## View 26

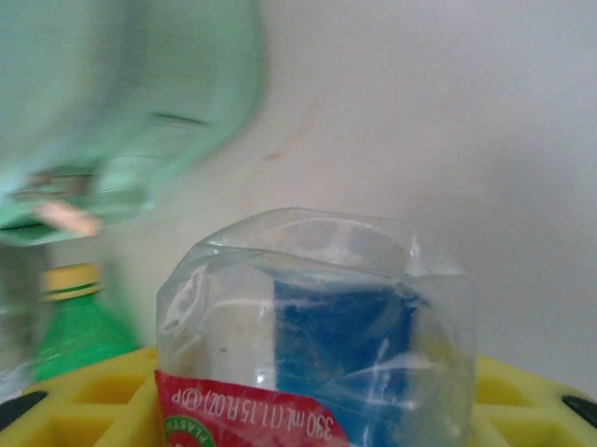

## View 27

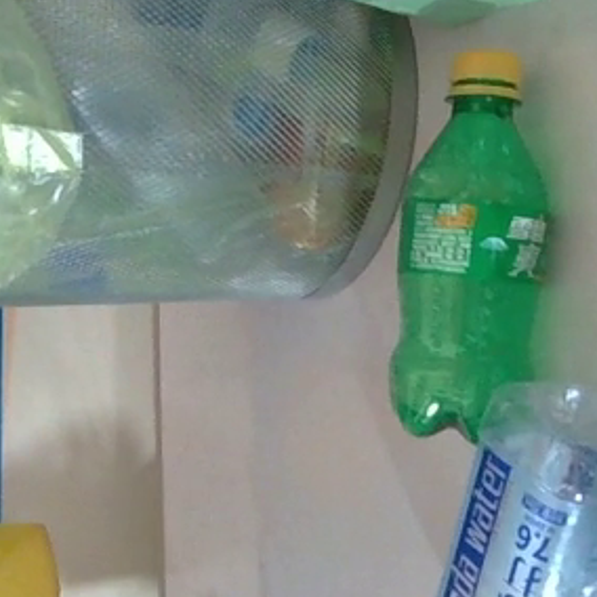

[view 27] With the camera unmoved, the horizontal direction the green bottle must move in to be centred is left.
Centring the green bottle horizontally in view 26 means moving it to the right.
